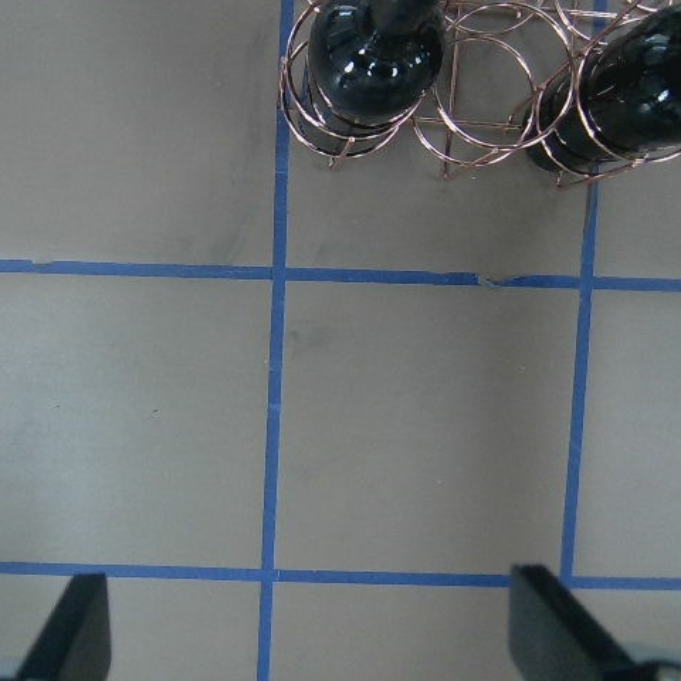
Measured against the claw, the bottle @ column 376, row 50 lies right.
Looking down the gripper's axis, the fingertips are behind the bottle @ column 376, row 50 by 17.1 cm.
To be aimed dead at the bottle @ column 376, row 50, I should move in my camera view up.
